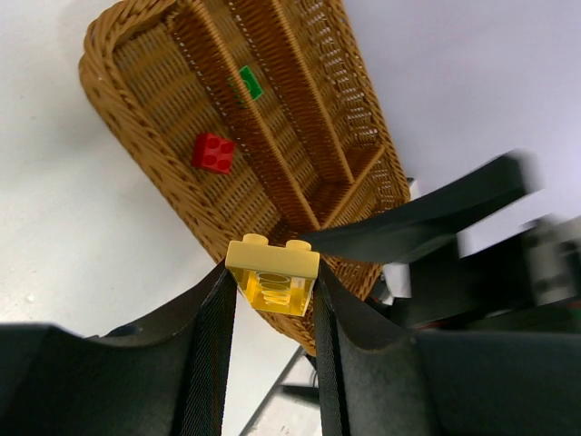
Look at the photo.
nearer the camera, the long yellow lego at (275,277) or the red lego at (214,150) ... the long yellow lego
the red lego at (214,150) measured width ... 4 centimetres
